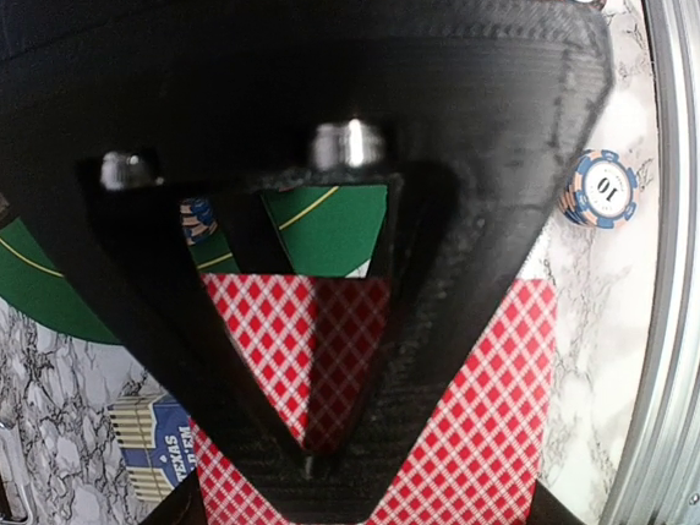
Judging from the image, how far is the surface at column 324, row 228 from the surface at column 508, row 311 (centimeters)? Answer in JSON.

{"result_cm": 14.7}

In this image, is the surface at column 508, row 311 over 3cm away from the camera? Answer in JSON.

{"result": true}

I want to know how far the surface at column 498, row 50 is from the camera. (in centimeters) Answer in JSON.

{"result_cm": 2.7}

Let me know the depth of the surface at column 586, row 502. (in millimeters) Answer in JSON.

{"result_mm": 203}

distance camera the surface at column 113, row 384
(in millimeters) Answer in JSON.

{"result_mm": 215}

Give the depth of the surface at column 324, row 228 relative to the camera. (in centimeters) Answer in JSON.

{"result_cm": 20.1}

